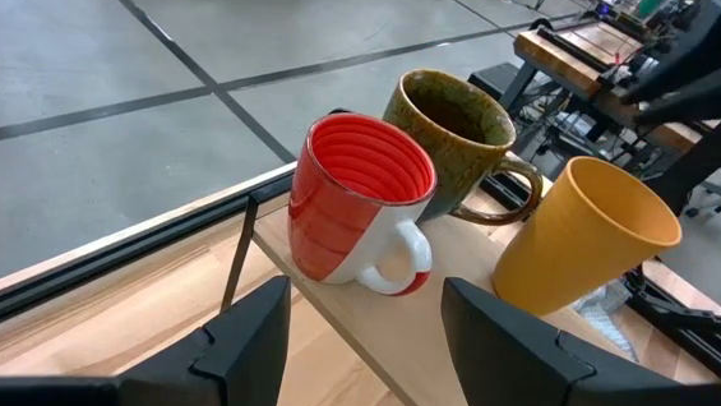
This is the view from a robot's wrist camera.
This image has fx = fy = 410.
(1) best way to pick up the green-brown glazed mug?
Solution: by its handle or rim, gently
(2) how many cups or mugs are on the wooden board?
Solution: There are three on the board.
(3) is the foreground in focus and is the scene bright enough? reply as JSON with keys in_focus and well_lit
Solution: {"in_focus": true, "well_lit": true}
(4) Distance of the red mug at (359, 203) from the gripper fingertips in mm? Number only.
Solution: 127
